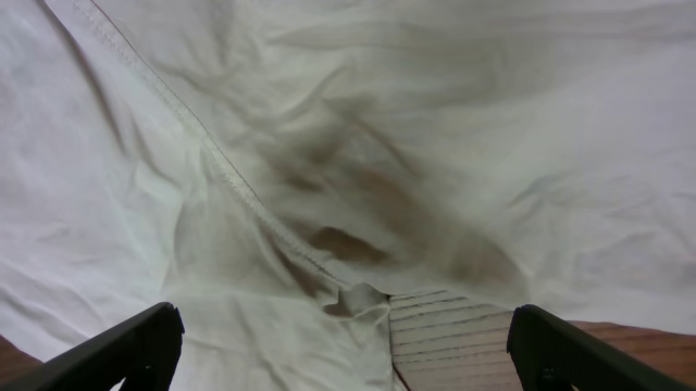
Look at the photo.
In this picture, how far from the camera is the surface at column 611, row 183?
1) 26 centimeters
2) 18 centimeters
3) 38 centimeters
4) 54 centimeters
2
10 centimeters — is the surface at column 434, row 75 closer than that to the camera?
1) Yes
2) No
2
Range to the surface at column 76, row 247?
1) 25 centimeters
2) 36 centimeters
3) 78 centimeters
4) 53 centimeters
1
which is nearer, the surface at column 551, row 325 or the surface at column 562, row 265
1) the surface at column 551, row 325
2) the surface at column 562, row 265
1
